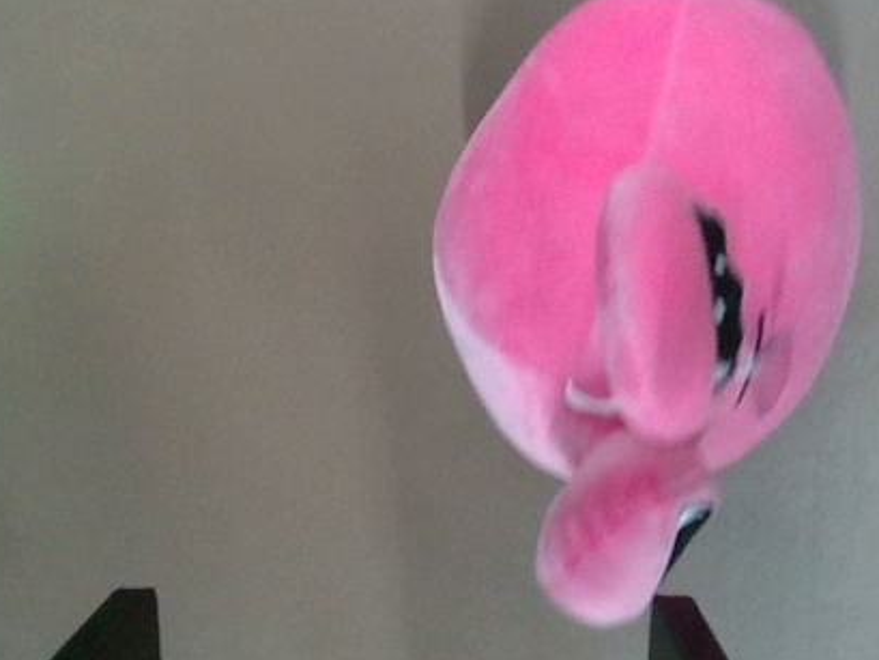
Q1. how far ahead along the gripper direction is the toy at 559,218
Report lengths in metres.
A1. About 0.083m

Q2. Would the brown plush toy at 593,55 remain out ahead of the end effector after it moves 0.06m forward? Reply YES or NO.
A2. Not in frame

